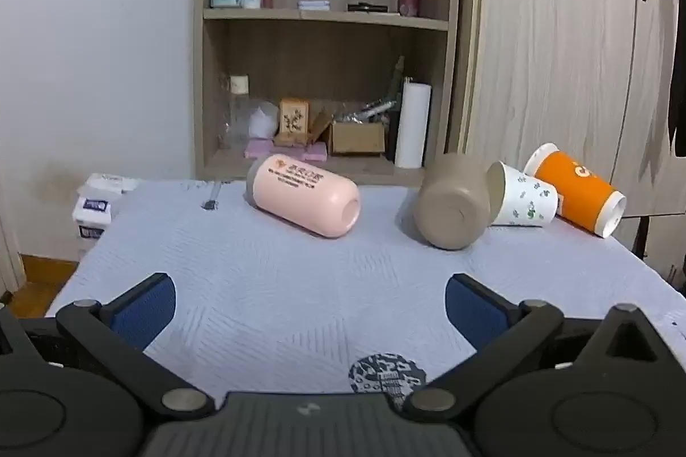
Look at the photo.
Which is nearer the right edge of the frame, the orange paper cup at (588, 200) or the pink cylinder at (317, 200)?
the orange paper cup

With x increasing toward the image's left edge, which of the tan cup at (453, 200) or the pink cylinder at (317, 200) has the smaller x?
the tan cup

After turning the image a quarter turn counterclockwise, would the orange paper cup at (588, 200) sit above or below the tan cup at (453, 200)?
above

